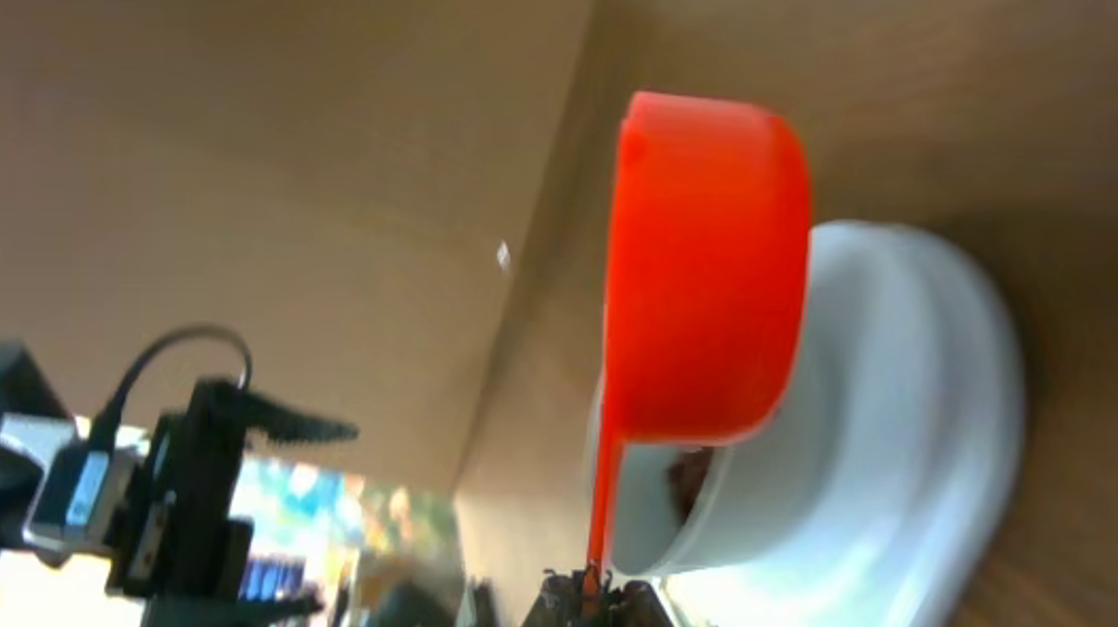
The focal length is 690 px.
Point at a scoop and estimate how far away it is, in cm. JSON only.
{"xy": [708, 239], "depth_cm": 9.9}
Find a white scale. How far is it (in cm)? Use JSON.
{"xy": [874, 472], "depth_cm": 21.1}
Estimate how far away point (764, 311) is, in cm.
9.9
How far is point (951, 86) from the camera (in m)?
0.276
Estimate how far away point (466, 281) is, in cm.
103.9
